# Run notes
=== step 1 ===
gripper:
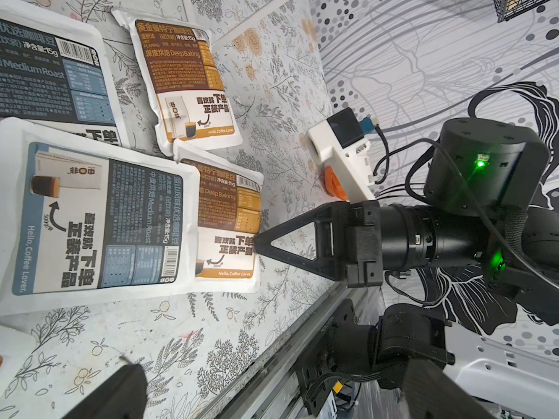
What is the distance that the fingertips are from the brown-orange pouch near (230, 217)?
It's 17.7cm.
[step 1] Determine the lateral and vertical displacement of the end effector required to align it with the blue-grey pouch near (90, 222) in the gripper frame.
11.5cm to the left and 0.2cm up in the tool frame.
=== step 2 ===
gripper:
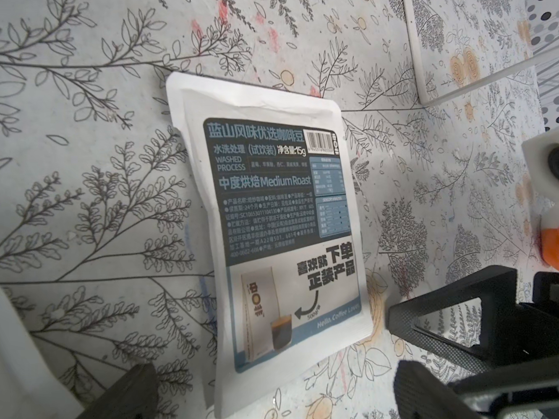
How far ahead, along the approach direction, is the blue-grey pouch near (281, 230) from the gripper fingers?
4.5cm in the pointing direction.
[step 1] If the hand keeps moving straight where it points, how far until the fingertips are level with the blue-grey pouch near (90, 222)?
Looks like 9.7cm.
